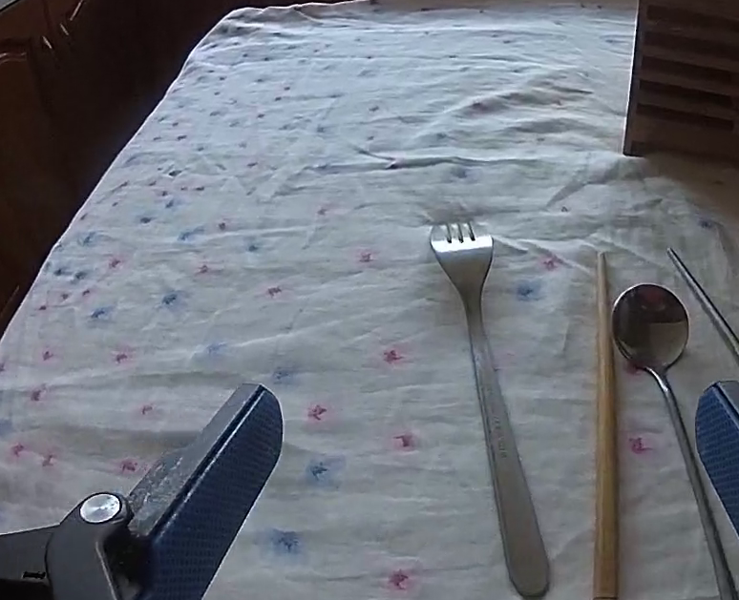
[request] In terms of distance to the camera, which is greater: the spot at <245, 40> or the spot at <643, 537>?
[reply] spot at <245, 40>
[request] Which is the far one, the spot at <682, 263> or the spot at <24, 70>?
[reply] spot at <24, 70>
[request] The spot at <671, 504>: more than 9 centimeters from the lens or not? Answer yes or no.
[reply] yes
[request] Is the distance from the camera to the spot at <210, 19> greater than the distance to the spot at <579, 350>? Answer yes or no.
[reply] yes
